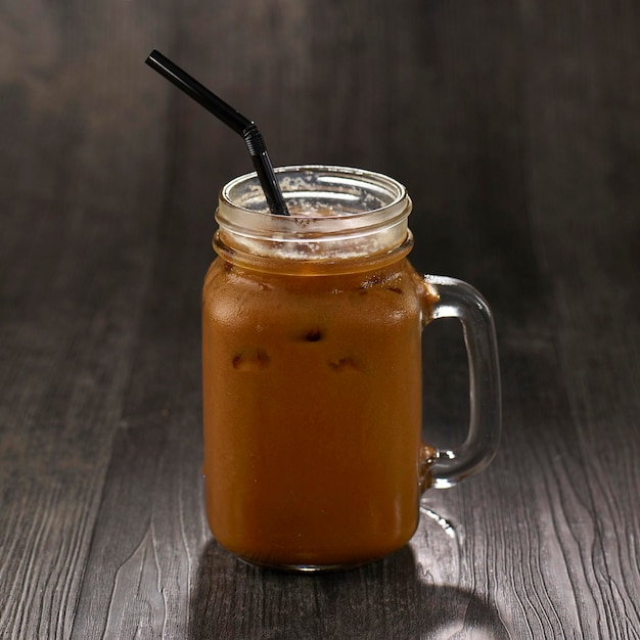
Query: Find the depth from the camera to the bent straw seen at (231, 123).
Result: Roughly 623 millimeters.
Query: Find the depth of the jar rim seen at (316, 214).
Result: Roughly 655 millimeters.
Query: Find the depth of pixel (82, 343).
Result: Roughly 863 millimeters.
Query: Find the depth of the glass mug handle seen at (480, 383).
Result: Roughly 666 millimeters.
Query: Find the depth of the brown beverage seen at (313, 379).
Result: Roughly 614 millimeters.
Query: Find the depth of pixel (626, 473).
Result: Roughly 728 millimeters.
